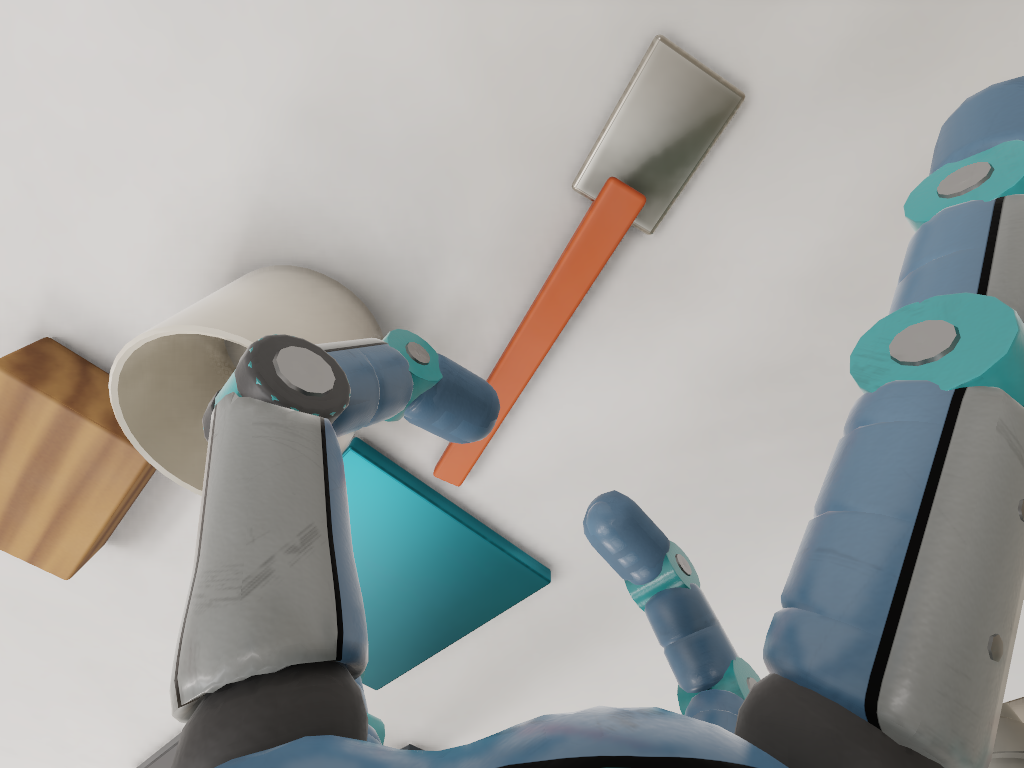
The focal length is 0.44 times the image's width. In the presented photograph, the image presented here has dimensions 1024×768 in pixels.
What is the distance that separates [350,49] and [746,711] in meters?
0.195

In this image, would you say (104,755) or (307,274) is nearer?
(307,274)

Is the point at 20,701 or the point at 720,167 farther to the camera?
the point at 20,701

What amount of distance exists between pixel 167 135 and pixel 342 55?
2.90 inches

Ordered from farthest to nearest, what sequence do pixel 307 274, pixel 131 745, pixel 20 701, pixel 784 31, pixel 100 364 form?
1. pixel 131 745
2. pixel 20 701
3. pixel 100 364
4. pixel 307 274
5. pixel 784 31

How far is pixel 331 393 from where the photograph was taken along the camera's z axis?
67 millimetres

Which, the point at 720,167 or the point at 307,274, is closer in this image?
the point at 720,167

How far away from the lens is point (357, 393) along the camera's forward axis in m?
0.074

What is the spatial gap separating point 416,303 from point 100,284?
0.138 m

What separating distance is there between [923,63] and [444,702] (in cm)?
45.0

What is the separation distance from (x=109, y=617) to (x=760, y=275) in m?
0.460

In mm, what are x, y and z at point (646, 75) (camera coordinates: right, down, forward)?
(43, -99, 152)

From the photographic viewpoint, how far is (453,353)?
0.212 metres

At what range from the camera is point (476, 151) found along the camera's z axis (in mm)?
170

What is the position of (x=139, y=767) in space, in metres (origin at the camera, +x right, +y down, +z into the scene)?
(-0.356, 0.366, 0.451)

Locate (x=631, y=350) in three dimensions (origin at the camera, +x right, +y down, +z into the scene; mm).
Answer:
(52, -15, 206)

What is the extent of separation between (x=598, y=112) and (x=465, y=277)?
3.00 inches

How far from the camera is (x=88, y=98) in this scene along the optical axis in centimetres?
16.8

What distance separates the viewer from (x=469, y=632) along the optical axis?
0.301m

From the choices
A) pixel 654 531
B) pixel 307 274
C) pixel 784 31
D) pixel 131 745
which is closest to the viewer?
pixel 654 531

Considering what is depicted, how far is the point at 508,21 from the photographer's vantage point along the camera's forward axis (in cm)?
15.0

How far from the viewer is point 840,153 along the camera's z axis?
0.163m

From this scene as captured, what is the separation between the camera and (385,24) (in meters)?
0.152
